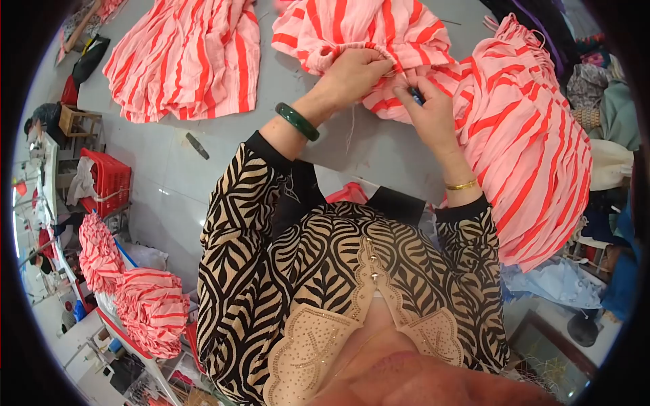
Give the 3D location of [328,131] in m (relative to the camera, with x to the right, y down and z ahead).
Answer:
(-0.004, -0.108, 0.332)

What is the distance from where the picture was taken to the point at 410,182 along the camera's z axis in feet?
1.127

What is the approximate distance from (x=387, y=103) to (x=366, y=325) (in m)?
0.291

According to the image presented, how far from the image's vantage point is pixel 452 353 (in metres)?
0.135

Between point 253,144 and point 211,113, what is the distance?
0.580ft

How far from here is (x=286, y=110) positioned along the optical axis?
232 mm

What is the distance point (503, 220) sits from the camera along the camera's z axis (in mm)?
303

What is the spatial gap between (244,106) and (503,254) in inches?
23.31

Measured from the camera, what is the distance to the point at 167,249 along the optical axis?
46.02 inches

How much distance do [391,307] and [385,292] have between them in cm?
2.1

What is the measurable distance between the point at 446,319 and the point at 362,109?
320mm

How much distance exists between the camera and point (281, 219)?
497mm

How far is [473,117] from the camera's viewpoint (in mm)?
291

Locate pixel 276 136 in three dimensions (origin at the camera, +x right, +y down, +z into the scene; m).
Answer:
(-0.063, -0.070, 0.225)

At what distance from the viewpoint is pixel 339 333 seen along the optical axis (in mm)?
146

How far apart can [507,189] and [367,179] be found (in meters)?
0.270

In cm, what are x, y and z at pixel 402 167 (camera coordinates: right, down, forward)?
(12.1, -5.0, 34.0)

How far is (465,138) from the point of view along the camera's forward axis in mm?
305
